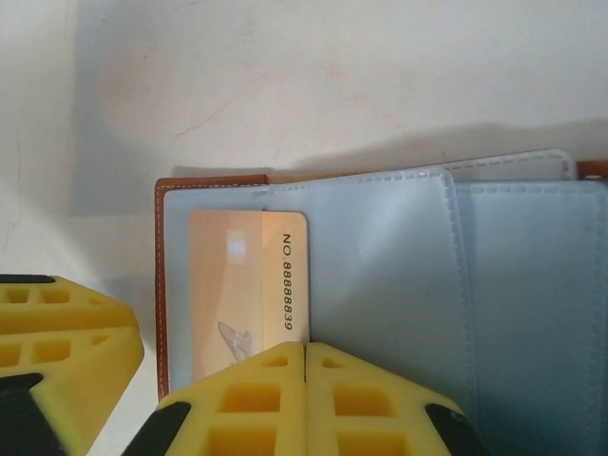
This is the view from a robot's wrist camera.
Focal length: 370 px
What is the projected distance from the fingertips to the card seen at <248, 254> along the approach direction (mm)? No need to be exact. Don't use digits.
Twenty-three millimetres.
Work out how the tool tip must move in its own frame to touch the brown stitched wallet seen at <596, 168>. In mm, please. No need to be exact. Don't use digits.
Right by forty-seven millimetres; up by fifty-four millimetres; back by ten millimetres.
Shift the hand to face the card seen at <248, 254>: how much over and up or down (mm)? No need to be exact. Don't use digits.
Left by seventeen millimetres; up by seventeen millimetres.
